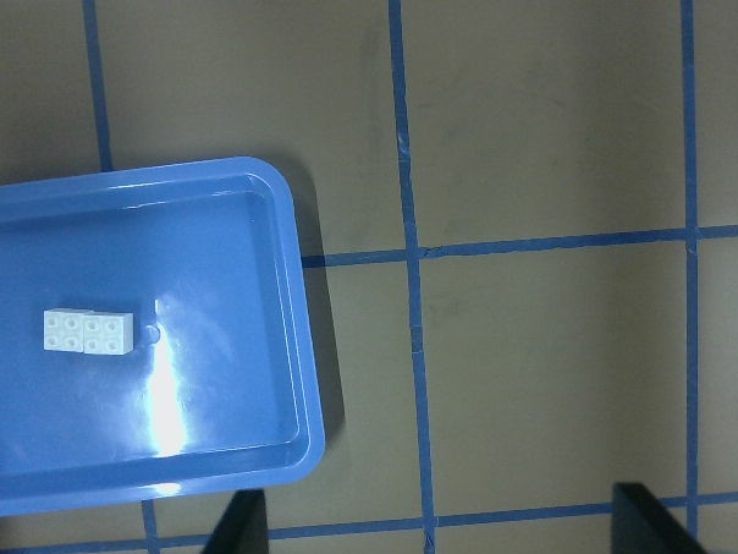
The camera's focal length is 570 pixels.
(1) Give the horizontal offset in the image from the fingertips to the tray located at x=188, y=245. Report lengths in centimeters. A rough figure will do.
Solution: left 18 cm
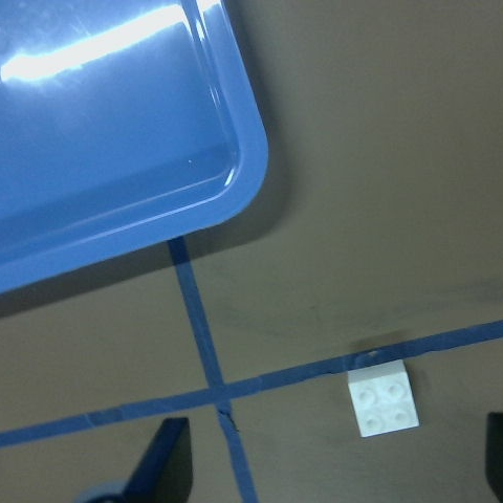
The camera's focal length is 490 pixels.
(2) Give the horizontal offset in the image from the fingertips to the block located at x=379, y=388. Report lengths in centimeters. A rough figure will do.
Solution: right 3 cm
